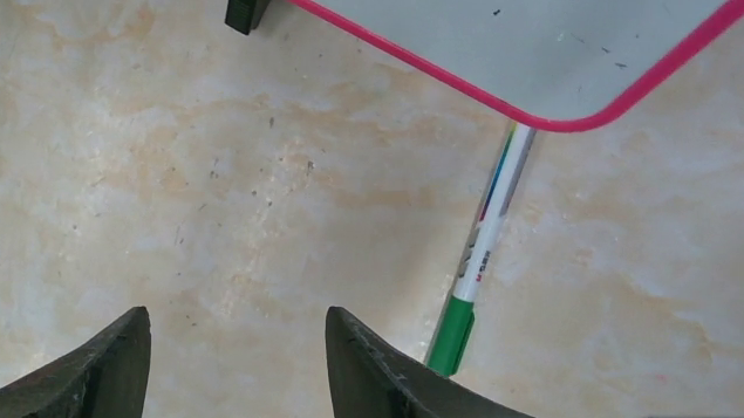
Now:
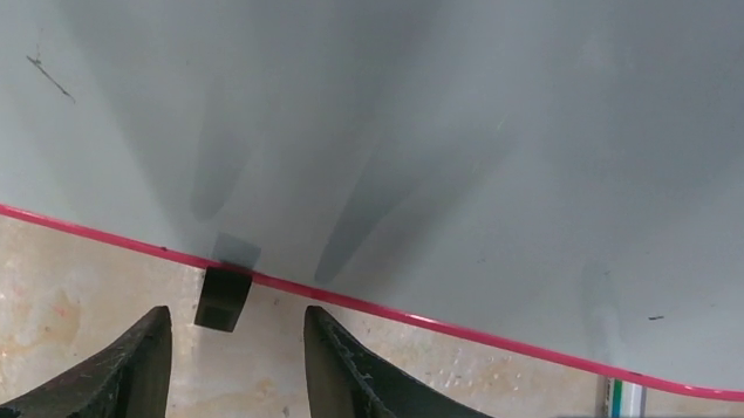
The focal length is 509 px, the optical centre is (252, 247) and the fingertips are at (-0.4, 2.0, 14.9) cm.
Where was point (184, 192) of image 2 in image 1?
out of view
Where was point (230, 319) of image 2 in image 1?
[248, 24]
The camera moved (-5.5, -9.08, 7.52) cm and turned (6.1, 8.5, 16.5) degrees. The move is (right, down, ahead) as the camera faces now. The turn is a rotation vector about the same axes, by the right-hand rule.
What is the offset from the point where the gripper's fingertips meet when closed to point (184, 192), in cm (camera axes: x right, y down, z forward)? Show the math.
Match in image 1: out of view, so can't triangulate
Estimated depth ~ 13.4 cm
Right of the camera = (x - centre x) * depth / focal length = (184 - 252) * 13.4 / 509 = -1.8 cm
Down from the camera = (y - centre y) * depth / focal length = (192 - 247) * 13.4 / 509 = -1.4 cm
Offset = (right, down, depth) - fingertips = (-1.8, -1.4, 13.4) - (-0.4, 2.0, 14.9) = (-1.4, -3.4, -1.5) cm
Would the fingertips close on that exact spot? no
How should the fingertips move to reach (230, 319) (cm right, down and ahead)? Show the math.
Match in image 1: (248, 24)
Lens distortion: small
Corrected for the turn = (248, 24) rotated by (-6.1, -8.5, -16.5) degrees = (120, 102)
Parallax in y = 102 - 319 = -217 px
Pixels from centre = 102 - 247 = -145 px
Depth = (focal length * move down - pixels from centre * move ahead) / parallax = (509 * (-9.08) - (-145) * 7.52) / (-217) = (-4621.72 - (-1090.4)) / (-217) = -3531.32 / (-217) = 16.3 cm
Right of the camera = (x - centre x) * depth / focal length = (230 - 252) * 16.3 / 509 = -0.7 cm
Down from the camera = (y - centre y) * depth / focal length = (319 - 247) * 16.3 / 509 = 2.3 cm
Offset = (right, down, depth) - fingertips = (-0.7, 2.3, 16.3) - (-0.4, 2.0, 14.9) = (-0.3, 0.3, 1.4) cm
Would the fingertips close on that exact spot? maybe
